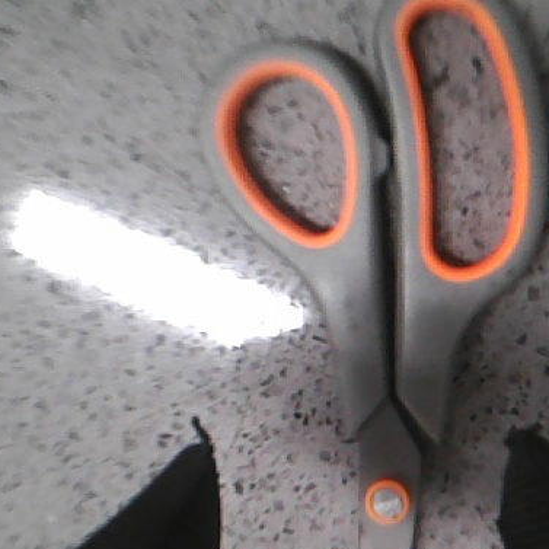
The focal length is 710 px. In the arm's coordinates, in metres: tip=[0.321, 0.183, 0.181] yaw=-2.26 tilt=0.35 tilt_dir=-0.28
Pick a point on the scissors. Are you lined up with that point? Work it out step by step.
Scissors: pixel (393, 340)
Where the gripper would land: (401, 423)
Gap right in the image ~ -0.001 m
Gap up in the image ~ 0.020 m
Image right, in the arm's axes = (cos(yaw), sin(yaw)) = (cos(-2.26), sin(-2.26)) = (-0.636, -0.772)
Image up, in the arm's axes = (-sin(yaw), cos(yaw)) = (0.772, -0.636)
Move = gap right * image right + gap up * image up = -0.001 * (-0.636, -0.772) + 0.020 * (0.772, -0.636) = (0.016, -0.012) m
Target = tip + move = (0.321, 0.183) + (0.016, -0.012) = (0.337, 0.171) m
Length of the move = sqrt(0.016**2 + (-0.012)**2) = 0.02000 m
Lined up (within 0.02 m)? 0.02000 >= 0.02, so no
